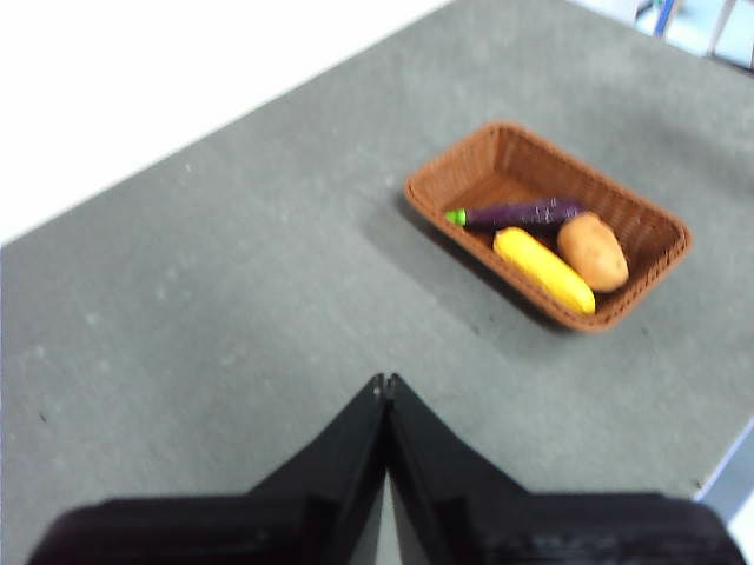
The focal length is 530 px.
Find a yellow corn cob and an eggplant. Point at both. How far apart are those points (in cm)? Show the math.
Yellow corn cob: at (514, 244), depth ≈ 60.9 cm
Eggplant: at (548, 212), depth ≈ 64.9 cm
Gap across the image ≈ 6.6 cm
Depth gap = 64.9 - 60.9 = 4.0 cm
Distance = √(gap across the image² + depth gap²) = √(6.6² + 4.0²) = 7.7 cm
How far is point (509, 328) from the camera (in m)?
0.603
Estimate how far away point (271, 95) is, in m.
0.890
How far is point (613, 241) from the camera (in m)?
0.608
